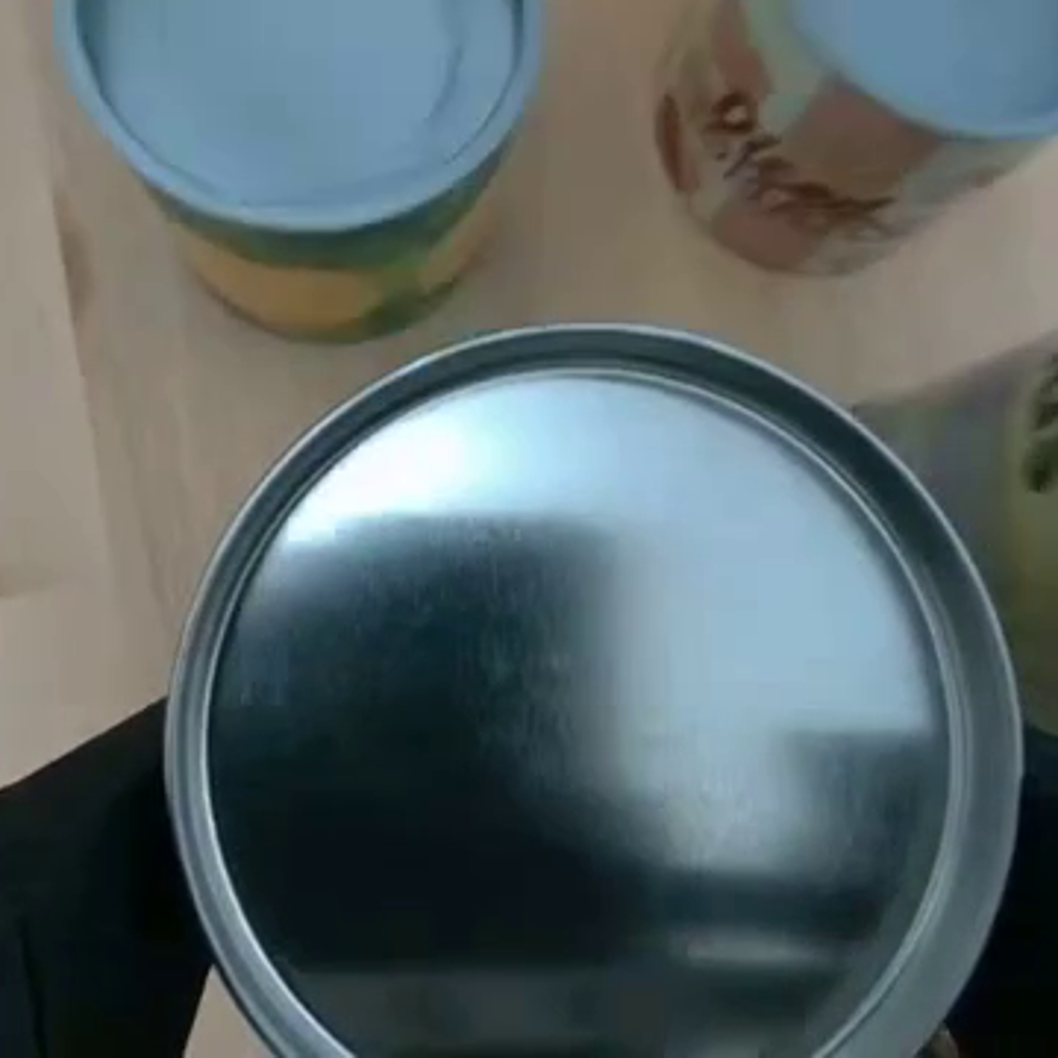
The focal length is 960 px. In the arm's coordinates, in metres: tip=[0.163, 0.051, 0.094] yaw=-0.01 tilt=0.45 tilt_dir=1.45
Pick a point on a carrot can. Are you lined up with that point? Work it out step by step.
Carrot can: pixel (598, 692)
Spot straight below the gripper: (560, 697)
Offset right in the picture ≈ -0.001 m
Offset up in the picture ≈ 0.003 m
Picture right, in the arm's axes = (cos(yaw), sin(yaw)) = (cos(-0.01), sin(-0.01)) = (1.000, -0.010)
Picture up, in the arm's axes = (-sin(yaw), cos(yaw)) = (0.010, 1.000)
Move = offset right × picture right + offset up × picture up = -0.001 × (1.000, -0.010) + 0.003 × (0.010, 1.000) = (-0.001, 0.003) m
Target = tip + move = (0.163, 0.051) + (-0.001, 0.003) = (0.162, 0.054) m
Length of the move = √((-0.001)² + 0.003²) = 0.003 m
Lined up (within 0.02 m)? 0.003 < 0.02, so yes
